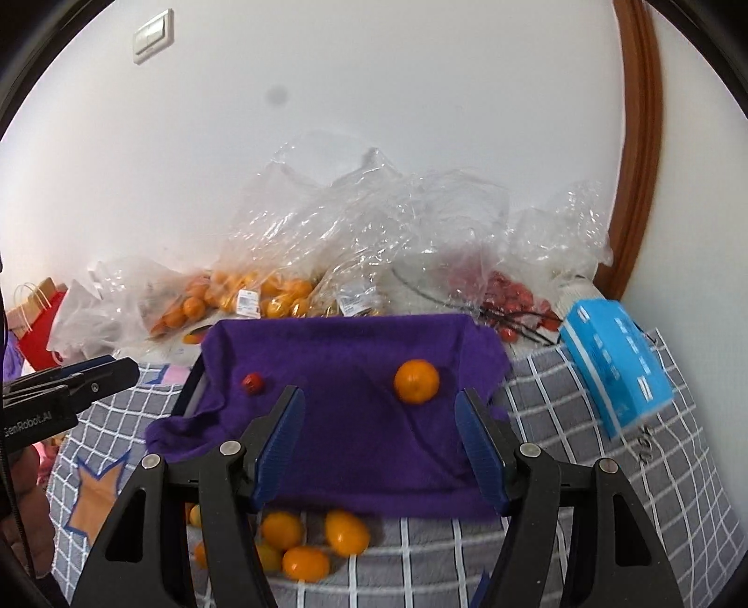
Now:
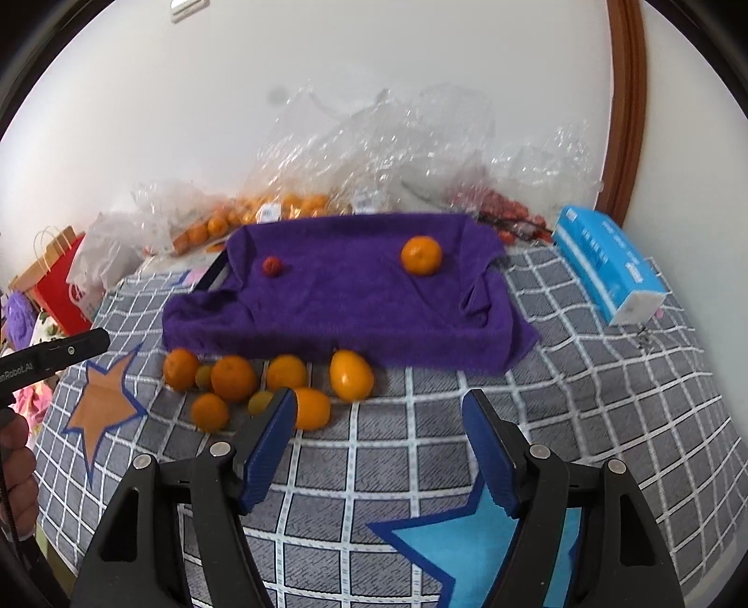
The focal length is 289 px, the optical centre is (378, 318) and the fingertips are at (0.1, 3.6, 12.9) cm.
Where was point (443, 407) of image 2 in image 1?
[437, 556]
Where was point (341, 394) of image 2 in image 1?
[338, 548]
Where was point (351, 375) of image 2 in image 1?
[347, 535]
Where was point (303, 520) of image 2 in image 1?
out of view
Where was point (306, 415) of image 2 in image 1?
[307, 570]
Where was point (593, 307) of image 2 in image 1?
[597, 423]
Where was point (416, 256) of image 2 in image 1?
[412, 387]
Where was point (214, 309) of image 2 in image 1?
[196, 435]
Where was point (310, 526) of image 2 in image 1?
out of view
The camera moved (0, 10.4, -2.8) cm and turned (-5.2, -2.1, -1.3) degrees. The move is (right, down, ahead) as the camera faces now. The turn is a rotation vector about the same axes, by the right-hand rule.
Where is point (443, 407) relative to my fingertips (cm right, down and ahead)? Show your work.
Same point in image 1: (437, 556)
Lens distortion: too large to triangulate
Depth by eye ≈ 20.4 cm
Right of the camera ≈ 4.8 cm
Down from the camera ≈ 6.6 cm
Offset = (right, down, depth) - fingertips = (4.8, 6.6, 20.4) - (0.1, 3.6, 12.9) = (4.7, 3.0, 7.5) cm
Would the fingertips close on that exact spot? no
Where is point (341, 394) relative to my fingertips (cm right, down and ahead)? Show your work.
Same point in image 1: (338, 548)
Lens distortion: too large to triangulate
Depth by eye ≈ 20.9 cm
Right of the camera ≈ -2.8 cm
Down from the camera ≈ 5.6 cm
Offset = (right, down, depth) - fingertips = (-2.8, 5.6, 20.9) - (0.1, 3.6, 12.9) = (-2.9, 2.0, 8.0) cm
Would the fingertips close on that exact spot? no
